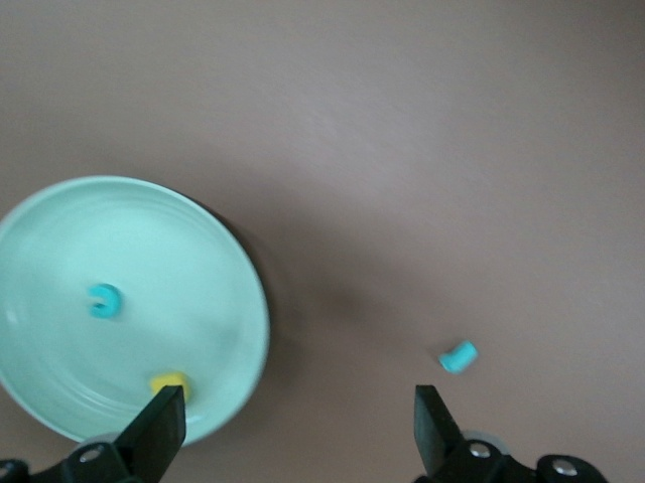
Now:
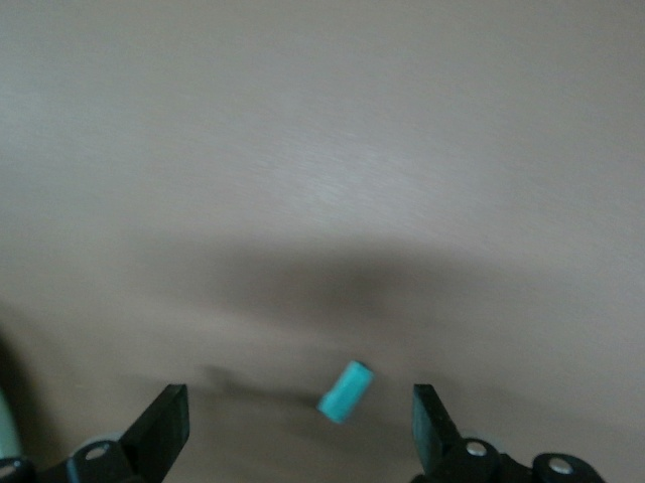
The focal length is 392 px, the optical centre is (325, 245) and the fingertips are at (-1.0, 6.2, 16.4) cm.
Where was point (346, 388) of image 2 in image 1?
[462, 355]
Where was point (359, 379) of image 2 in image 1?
[470, 352]
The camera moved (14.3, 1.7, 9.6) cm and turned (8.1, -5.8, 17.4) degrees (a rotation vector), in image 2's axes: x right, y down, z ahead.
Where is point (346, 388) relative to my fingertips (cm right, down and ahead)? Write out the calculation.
Match in image 1: (462, 355)
Lens distortion: small
Corrected for the turn = (462, 355) rotated by (-8.1, 5.8, -17.4) degrees = (554, 366)
Parallax in x = 554 − 346 = 208 px
Pixels from centre = 554 − 325 = 229 px
Depth = (focal length × move right − pixels from centre × move ahead) / parallax = (392 × 14.3 − 229 × 9.6) / 208 = (5605.6 − 2198.4) / 208 = 3407.2 / 208 = 16.4 cm
Right of the camera = (x − centre x) × depth / focal length = (346 − 325) × 16.4 / 392 = 0.9 cm
Down from the camera = (y − centre y) × depth / focal length = (388 − 245) × 16.4 / 392 = 6.0 cm
From the fingertips = (right, down, depth) − fingertips = (0.9, 6.0, 16.4) − (-1.0, 6.2, 16.4) = (1.9, -0.2, 0.0) cm
Is that point where the fingertips would close? yes
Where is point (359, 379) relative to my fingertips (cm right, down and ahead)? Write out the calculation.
Match in image 1: (470, 352)
Lens distortion: small
Corrected for the turn = (470, 352) rotated by (-8.1, 5.8, -17.4) degrees = (561, 360)
Parallax in x = 561 − 359 = 202 px
Pixels from centre = 561 − 325 = 236 px
Depth = (focal length × move right − pixels from centre × move ahead) / parallax = (392 × 14.3 − 236 × 9.6) / 202 = (5605.6 − 2265.6) / 202 = 3340 / 202 = 16.5 cm
Right of the camera = (x − centre x) × depth / focal length = (359 − 325) × 16.5 / 392 = 1.4 cm
Down from the camera = (y − centre y) × depth / focal length = (379 − 245) × 16.5 / 392 = 5.6 cm
From the fingertips = (right, down, depth) − fingertips = (1.4, 5.6, 16.5) − (-1.0, 6.2, 16.4) = (2.4, -0.6, 0.1) cm
Is that point where the fingertips would close? maybe
